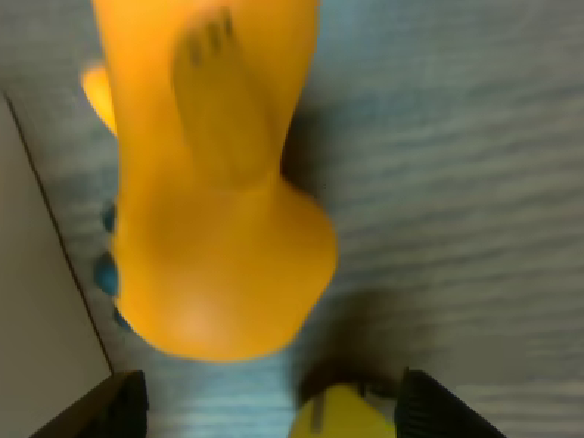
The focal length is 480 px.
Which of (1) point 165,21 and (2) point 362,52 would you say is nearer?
(1) point 165,21

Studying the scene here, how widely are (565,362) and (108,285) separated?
180 mm

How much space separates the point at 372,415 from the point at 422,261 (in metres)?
0.060

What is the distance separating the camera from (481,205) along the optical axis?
0.181 m

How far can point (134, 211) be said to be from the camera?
120mm

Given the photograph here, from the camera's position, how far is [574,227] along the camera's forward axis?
0.602ft

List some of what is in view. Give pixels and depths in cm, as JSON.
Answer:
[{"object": "orange toy", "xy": [216, 180], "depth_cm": 11.5}]

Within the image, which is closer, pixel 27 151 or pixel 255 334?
pixel 255 334

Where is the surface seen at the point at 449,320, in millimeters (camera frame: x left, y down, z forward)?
(-62, 40, 193)

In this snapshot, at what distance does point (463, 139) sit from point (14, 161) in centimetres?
16.0

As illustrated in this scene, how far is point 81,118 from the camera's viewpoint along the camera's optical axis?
0.559ft

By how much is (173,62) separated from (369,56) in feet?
0.275

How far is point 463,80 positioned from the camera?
0.554 ft

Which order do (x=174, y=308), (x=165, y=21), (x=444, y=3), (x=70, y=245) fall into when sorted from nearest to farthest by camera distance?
(x=165, y=21)
(x=174, y=308)
(x=444, y=3)
(x=70, y=245)

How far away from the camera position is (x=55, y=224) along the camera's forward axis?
18.1 cm

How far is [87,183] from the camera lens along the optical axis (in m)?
0.177

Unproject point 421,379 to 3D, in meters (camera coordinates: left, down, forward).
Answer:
(-0.023, 0.029, 0.087)

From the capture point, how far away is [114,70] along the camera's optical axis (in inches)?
4.40
